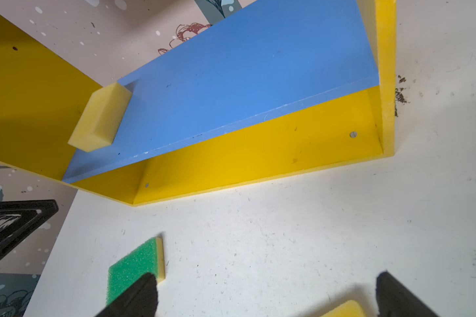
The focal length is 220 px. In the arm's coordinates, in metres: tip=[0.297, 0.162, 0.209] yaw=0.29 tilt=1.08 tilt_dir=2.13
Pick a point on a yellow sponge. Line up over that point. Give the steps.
Yellow sponge: at (94, 133)
Going straight down, the gripper lands at: (344, 294)
Error right in the image: about -0.291 m
Error up in the image: about 0.190 m
Image right, in the arm's axes = (cos(yaw), sin(yaw)) = (cos(0.29), sin(0.29)) = (0.958, 0.286)
Image up, in the arm's axes = (-sin(yaw), cos(yaw)) = (-0.286, 0.958)
Move = error right * image right + error up * image up = -0.291 * (0.958, 0.286) + 0.190 * (-0.286, 0.958) = (-0.333, 0.099) m
New position = tip + move = (0.297, 0.162) + (-0.333, 0.099) = (-0.036, 0.261) m
Distance to move = sqrt((-0.333)^2 + 0.099^2) = 0.347 m
Already lined up (within 0.02 m)? 0.347 >= 0.02, so no
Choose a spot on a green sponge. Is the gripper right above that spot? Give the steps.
Green sponge: at (144, 260)
Going straight down, the gripper lands at: (344, 294)
Error right in the image: about -0.319 m
Error up in the image: about 0.051 m
Image right, in the arm's axes = (cos(yaw), sin(yaw)) = (cos(0.29), sin(0.29)) = (0.958, 0.286)
Image up, in the arm's axes = (-sin(yaw), cos(yaw)) = (-0.286, 0.958)
Move = error right * image right + error up * image up = -0.319 * (0.958, 0.286) + 0.051 * (-0.286, 0.958) = (-0.320, -0.042) m
New position = tip + move = (0.297, 0.162) + (-0.320, -0.042) = (-0.023, 0.120) m
Distance to move = sqrt((-0.320)^2 + (-0.042)^2) = 0.323 m
Lined up (within 0.02 m)? 0.323 >= 0.02, so no
